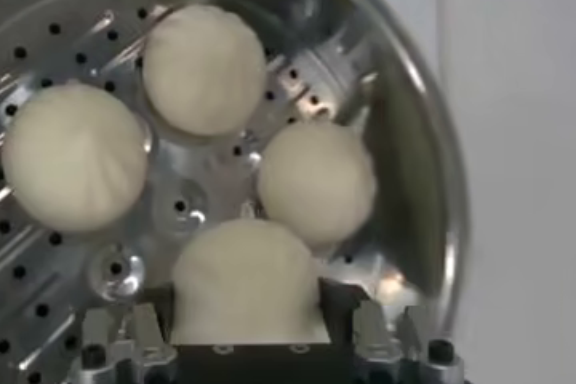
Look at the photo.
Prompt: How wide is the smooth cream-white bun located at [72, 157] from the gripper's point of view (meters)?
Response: roughly 0.067 meters

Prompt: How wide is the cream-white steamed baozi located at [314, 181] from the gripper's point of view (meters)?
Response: roughly 0.068 meters

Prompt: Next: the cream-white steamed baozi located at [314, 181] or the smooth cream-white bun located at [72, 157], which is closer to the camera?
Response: The smooth cream-white bun, by the look of it.

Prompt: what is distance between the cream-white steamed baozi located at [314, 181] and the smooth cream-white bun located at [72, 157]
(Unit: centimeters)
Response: Around 12.9 centimeters, point to point.

